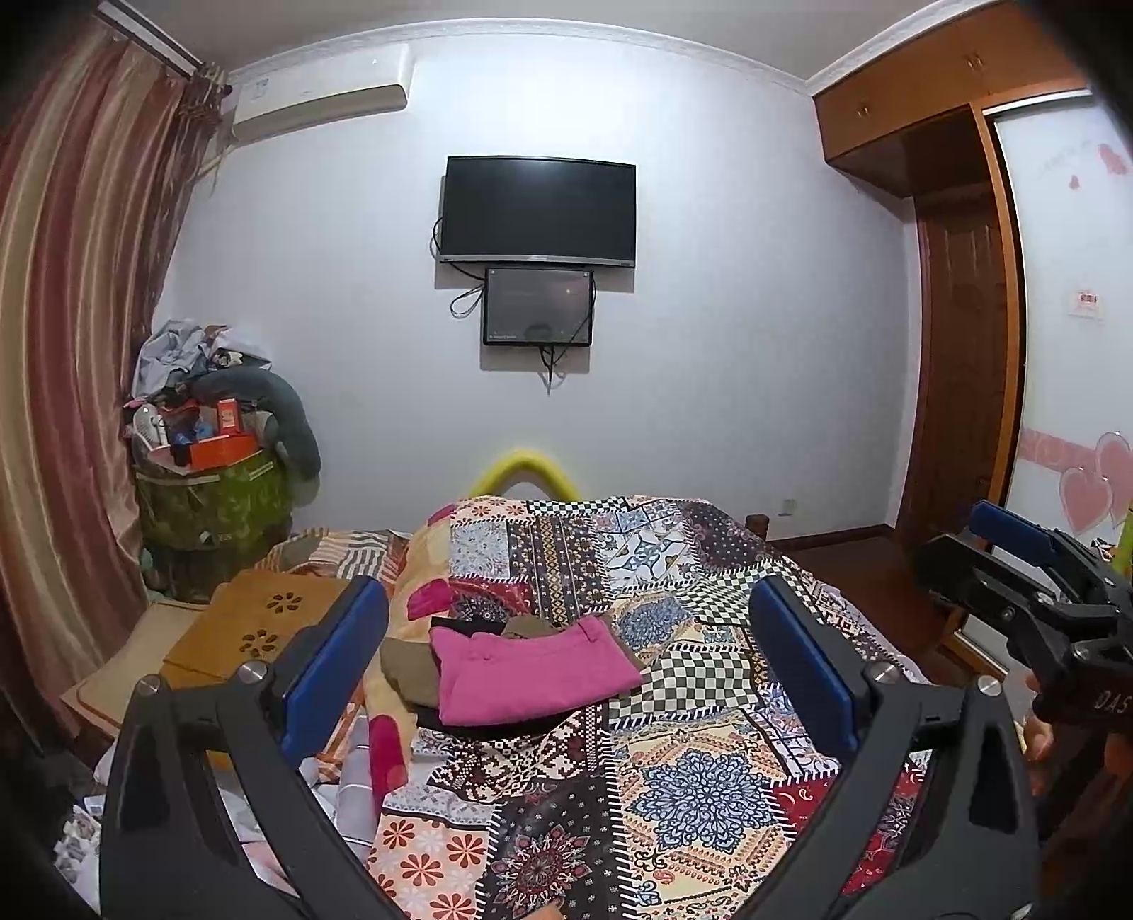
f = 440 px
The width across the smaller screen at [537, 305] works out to 382 mm.
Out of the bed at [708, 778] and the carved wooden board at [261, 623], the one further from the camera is the carved wooden board.
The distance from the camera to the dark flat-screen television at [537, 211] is 1414 mm.
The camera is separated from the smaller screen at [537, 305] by 1502 mm.
